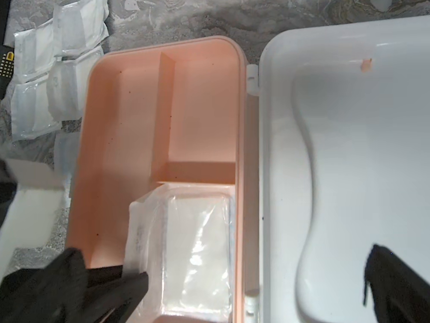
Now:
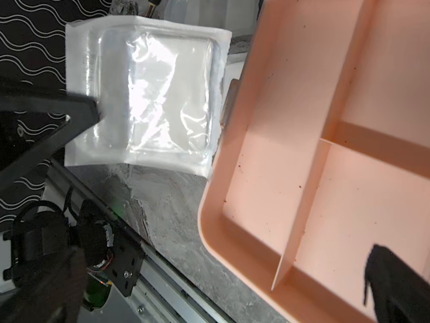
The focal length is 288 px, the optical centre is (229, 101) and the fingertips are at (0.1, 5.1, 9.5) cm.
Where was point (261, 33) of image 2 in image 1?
[90, 108]
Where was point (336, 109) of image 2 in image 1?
[162, 153]
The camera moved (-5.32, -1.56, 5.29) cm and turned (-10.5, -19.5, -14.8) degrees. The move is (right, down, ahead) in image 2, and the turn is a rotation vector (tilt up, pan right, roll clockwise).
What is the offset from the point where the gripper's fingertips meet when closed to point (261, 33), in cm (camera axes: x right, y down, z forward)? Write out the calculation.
Match in image 1: (90, 108)
Lens distortion: small
Without the rotation = (90, 108) rotated by (10.5, 19.5, 14.8) degrees = (204, 35)
Shift in x = 204 - 261 = -57 px
Pixels from centre = 204 - 229 = -25 px
Depth = (focal length · move right - pixels from centre · move ahead) / shift = (288 · (-5.32) - (-25) · 5.29) / (-57) = (-1532.16 - (-132.25)) / (-57) = -1399.91 / (-57) = 24.6 cm
Right of the camera ≈ 2.7 cm
Down from the camera ≈ -5.4 cm
From the fingertips = (right, down, depth) - fingertips = (2.7, -5.4, 24.6) - (0.1, 5.1, 9.5) = (2.6, -10.5, 15.1) cm
Between the fingers? no
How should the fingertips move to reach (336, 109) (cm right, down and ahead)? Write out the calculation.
Match in image 1: (162, 153)
Lens distortion: small
Without the rotation = (162, 153) rotated by (10.5, 19.5, 14.8) degrees = (257, 94)
Shift in x = 257 - 336 = -79 px
Pixels from centre = 257 - 229 = 28 px
Depth = (focal length · move right - pixels from centre · move ahead) / shift = (288 · (-5.32) - 28 · 5.29) / (-79) = (-1532.16 - 148.12) / (-79) = -1680.28 / (-79) = 21.3 cm
Right of the camera = (x - centre x) · depth / focal length = (336 - 229) · 21.3 / 288 = 7.9 cm
Down from the camera = (y - centre y) · depth / focal length = (109 - 101) · 21.3 / 288 = 0.6 cm
From the fingertips = (right, down, depth) - fingertips = (7.9, 0.6, 21.3) - (0.1, 5.1, 9.5) = (7.8, -4.5, 11.8) cm
Between the fingers? no
